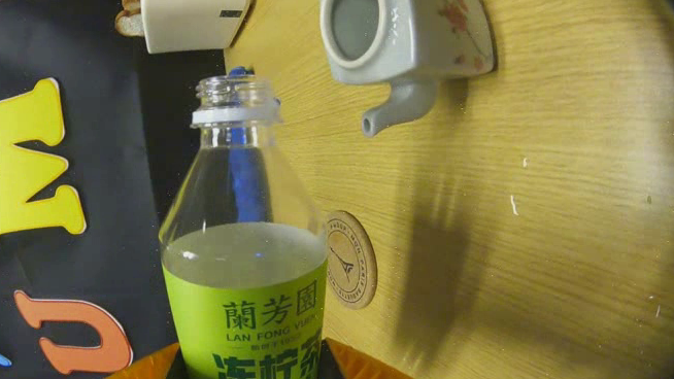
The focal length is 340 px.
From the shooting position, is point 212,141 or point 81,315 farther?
point 81,315

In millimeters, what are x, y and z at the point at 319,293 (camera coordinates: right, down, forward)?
(-5, 40, 108)

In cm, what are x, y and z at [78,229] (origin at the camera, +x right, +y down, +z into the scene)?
(-47.8, 8.0, 47.5)

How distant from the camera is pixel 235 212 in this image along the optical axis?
0.310ft

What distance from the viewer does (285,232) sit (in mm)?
99

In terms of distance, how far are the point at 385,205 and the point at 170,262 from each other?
15.8cm

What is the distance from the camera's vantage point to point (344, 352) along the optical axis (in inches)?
4.86

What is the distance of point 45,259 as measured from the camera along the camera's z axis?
1.459 feet

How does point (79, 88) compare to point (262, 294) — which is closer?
point (262, 294)

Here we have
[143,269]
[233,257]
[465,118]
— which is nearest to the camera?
[233,257]

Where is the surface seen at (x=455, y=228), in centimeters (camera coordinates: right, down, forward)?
(6.6, 2.2, 17.2)

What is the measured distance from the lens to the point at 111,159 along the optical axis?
49.5 centimetres

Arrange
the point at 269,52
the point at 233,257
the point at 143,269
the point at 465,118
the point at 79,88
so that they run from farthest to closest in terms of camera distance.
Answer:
the point at 143,269 → the point at 79,88 → the point at 269,52 → the point at 465,118 → the point at 233,257

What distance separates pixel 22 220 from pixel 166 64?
0.46 m

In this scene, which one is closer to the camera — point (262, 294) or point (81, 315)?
point (262, 294)

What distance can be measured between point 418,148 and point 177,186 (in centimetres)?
50.5

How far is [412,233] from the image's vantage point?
20.2cm

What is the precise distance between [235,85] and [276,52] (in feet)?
0.97

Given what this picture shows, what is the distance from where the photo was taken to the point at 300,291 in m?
0.10

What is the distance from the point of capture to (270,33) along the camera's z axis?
35.6 cm

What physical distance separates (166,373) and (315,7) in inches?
12.55

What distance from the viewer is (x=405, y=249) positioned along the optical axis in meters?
0.21
